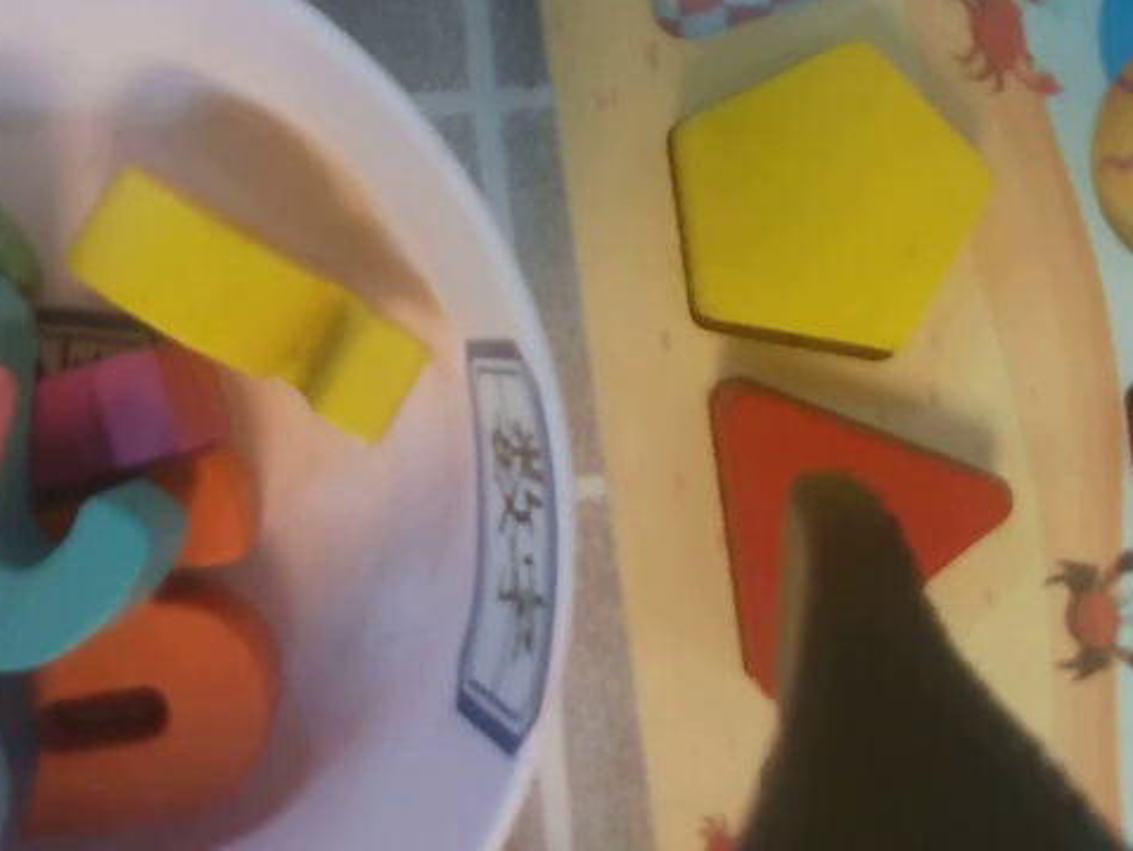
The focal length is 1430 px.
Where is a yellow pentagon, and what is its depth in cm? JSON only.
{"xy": [833, 200], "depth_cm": 16.5}
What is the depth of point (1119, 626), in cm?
17.4
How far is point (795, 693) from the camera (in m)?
0.08
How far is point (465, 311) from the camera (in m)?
0.15
